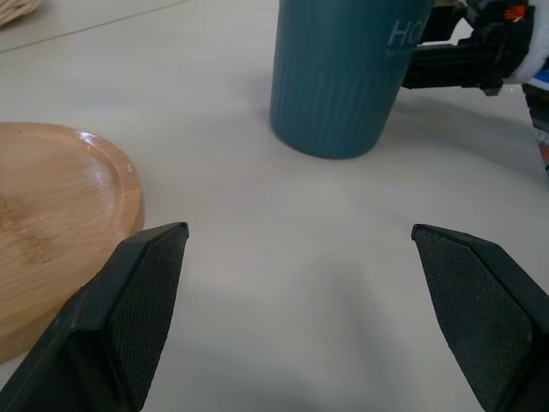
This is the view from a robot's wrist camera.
distance camera the mug
In m, please. A rough figure will do. Number only. Answer: 0.17
What distance is the surface at (46,301) from the camera at? In m, please. A rough figure will do. Number only. Answer: 0.12
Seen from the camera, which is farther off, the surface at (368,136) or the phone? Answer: No phone in this image.
